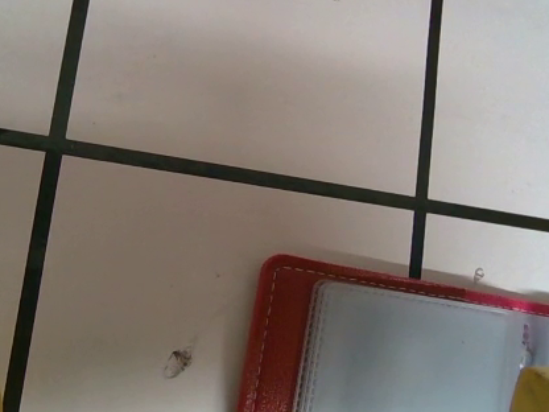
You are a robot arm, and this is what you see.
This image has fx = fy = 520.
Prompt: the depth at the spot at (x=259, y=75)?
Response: 141 millimeters

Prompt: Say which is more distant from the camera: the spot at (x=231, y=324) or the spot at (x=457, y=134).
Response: The spot at (x=457, y=134)

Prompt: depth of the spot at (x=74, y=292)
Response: 123 millimeters

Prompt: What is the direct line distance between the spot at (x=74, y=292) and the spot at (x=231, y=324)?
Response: 39 millimeters

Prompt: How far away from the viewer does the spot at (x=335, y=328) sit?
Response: 137 millimeters

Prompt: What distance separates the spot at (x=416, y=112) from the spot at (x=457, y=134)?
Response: 14 millimeters

